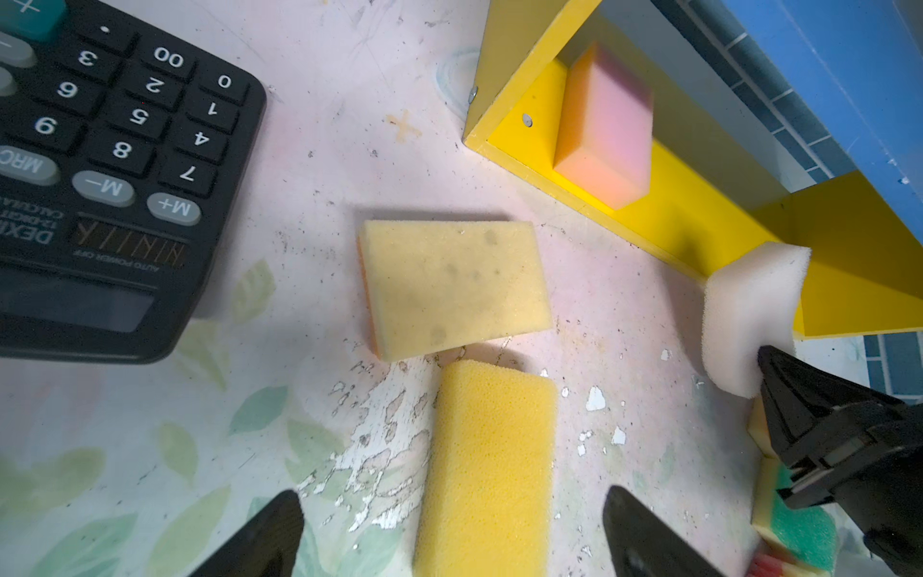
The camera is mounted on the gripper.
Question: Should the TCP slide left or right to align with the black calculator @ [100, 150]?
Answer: left

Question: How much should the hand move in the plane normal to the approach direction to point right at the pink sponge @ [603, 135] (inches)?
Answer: right 4.5, up 3.6

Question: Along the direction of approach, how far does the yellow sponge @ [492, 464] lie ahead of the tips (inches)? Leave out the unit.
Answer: 2.4

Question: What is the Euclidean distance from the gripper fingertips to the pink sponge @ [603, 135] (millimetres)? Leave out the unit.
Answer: 248

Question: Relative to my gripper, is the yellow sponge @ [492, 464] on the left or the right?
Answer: right

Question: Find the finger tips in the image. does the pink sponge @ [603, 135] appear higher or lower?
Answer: higher

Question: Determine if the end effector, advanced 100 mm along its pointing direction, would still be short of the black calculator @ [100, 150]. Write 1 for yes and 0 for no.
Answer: 0

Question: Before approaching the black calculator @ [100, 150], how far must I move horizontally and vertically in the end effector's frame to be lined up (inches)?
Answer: left 5.2, up 3.4

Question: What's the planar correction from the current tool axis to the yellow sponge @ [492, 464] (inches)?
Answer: right 1.0, down 2.3

